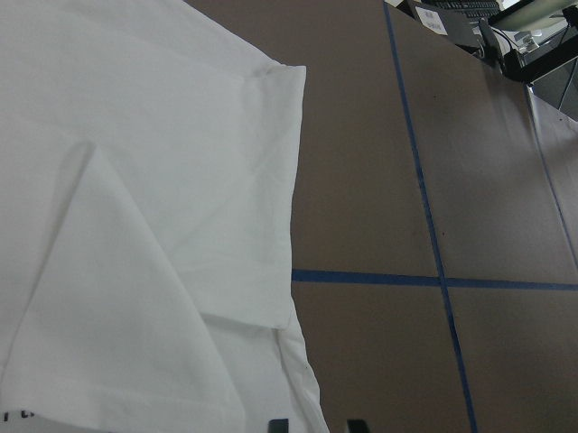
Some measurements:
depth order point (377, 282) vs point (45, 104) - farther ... Point (377, 282).
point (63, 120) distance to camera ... 0.264 m.
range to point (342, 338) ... 0.345 m.
